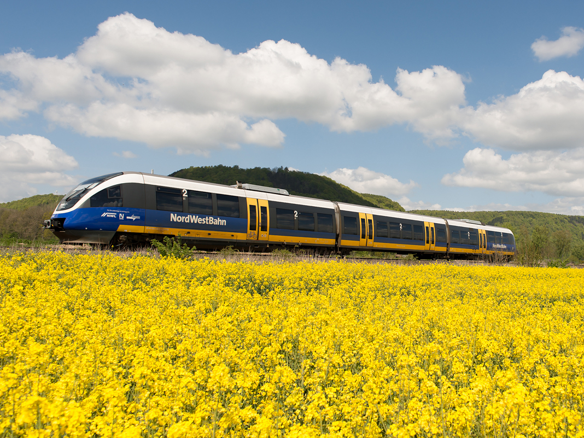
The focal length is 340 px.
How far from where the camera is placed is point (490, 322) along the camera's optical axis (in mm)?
5259

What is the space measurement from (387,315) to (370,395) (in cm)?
288

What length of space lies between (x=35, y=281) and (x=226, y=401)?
18.3ft

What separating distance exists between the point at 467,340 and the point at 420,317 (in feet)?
2.75

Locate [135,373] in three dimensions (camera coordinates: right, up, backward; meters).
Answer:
(-1.17, -1.16, -2.55)

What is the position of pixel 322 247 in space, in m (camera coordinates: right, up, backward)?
(1.56, -1.45, -17.34)

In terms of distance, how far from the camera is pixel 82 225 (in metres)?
11.1

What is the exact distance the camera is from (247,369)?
3.01 metres

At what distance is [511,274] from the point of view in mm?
12763

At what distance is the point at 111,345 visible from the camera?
135 inches

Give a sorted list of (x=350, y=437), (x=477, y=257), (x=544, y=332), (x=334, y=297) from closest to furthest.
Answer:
(x=350, y=437) < (x=544, y=332) < (x=334, y=297) < (x=477, y=257)

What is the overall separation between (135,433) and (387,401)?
7.40 ft

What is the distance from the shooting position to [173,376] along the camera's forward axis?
2.77 metres

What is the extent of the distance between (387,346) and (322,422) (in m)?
1.51

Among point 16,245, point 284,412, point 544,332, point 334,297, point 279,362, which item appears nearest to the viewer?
point 284,412

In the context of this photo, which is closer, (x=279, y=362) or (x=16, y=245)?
(x=279, y=362)

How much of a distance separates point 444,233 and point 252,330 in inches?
882

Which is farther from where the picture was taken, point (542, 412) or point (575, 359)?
point (575, 359)

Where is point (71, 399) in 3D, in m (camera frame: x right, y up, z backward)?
(-1.59, -1.31, -2.46)

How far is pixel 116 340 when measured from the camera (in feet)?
12.0

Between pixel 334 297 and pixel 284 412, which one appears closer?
pixel 284 412

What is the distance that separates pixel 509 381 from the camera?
268 cm

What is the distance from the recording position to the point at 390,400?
3.08 meters
